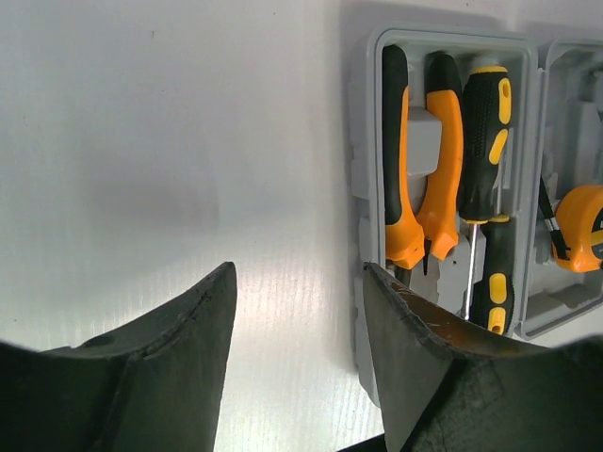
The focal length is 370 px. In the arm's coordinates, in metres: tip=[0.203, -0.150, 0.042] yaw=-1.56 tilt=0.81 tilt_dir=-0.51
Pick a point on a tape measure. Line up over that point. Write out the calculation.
Tape measure: at (578, 216)
Spot straight below the gripper: (265, 252)
Error right in the image ≈ 0.208 m
Error up in the image ≈ 0.004 m
Image right, in the arm's axes = (cos(yaw), sin(yaw)) = (cos(-1.56), sin(-1.56)) = (0.011, -1.000)
Image up, in the arm's axes = (-sin(yaw), cos(yaw)) = (1.000, 0.011)
Move = error right × image right + error up × image up = 0.208 × (0.011, -1.000) + 0.004 × (1.000, 0.011) = (0.006, -0.208) m
Target = tip + move = (0.203, -0.150) + (0.006, -0.208) = (0.209, -0.358) m
Length of the move = √(0.006² + (-0.208)²) = 0.208 m
Already lined up (within 0.02 m)? 0.208 ≥ 0.02, so no
